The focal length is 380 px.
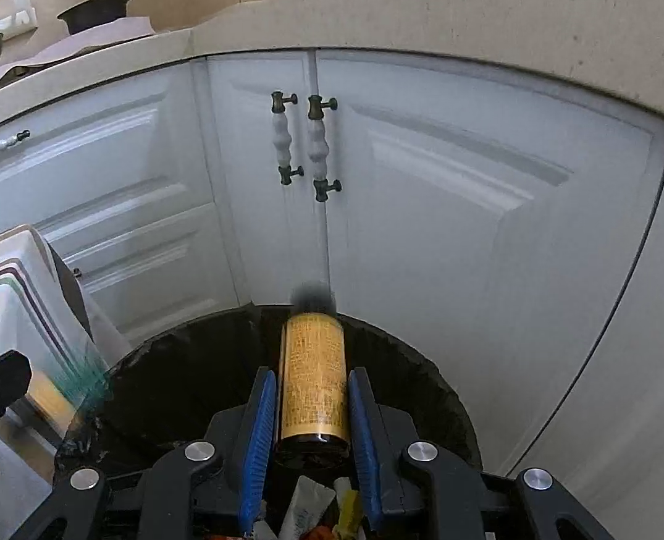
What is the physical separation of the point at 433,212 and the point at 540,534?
10.91 inches

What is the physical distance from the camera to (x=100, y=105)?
55.6 centimetres

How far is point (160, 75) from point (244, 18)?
30.1 cm

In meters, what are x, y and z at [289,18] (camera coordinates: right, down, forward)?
(-0.038, -0.248, 0.314)

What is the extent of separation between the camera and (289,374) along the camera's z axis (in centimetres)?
11.6

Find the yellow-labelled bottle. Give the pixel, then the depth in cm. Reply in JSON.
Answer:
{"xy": [313, 382], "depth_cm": 11.1}

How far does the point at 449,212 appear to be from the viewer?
28.8 cm

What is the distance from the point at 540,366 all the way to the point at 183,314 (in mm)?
828

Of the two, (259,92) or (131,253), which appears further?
(131,253)

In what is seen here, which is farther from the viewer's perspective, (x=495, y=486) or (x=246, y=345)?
(x=246, y=345)

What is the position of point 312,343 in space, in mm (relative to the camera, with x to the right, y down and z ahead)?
(-6, 24, 121)

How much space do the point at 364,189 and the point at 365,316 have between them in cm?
16.7

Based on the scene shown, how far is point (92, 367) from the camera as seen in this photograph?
1.249 ft

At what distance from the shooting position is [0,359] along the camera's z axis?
0.092 metres

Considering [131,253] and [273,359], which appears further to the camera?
[131,253]

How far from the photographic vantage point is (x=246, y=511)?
0.063m

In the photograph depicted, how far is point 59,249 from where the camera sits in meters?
0.633

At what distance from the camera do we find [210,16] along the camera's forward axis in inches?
31.52
